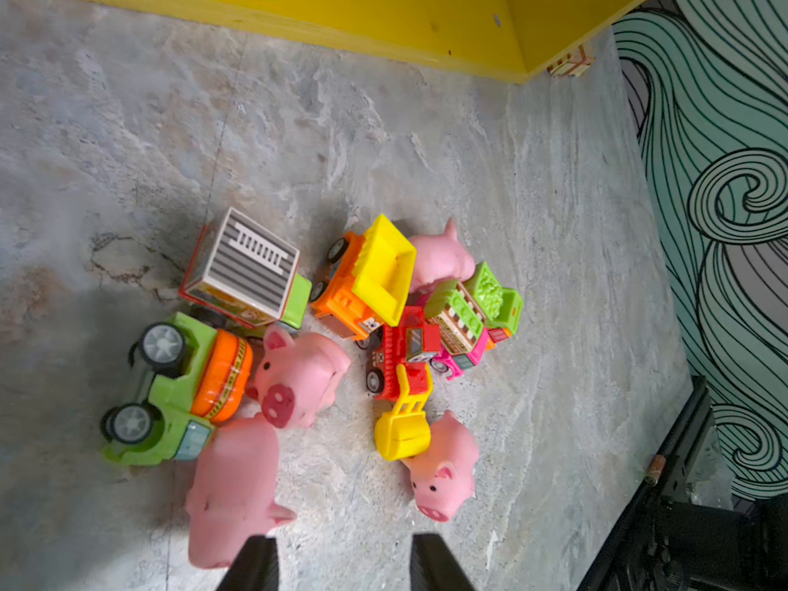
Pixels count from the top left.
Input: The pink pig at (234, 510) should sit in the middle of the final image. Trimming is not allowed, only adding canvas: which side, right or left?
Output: left
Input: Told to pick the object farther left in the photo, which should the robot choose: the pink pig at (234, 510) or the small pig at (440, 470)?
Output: the pink pig
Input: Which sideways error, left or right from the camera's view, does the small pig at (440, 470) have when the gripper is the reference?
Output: right
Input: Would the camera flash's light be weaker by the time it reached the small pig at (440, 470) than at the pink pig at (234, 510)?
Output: yes
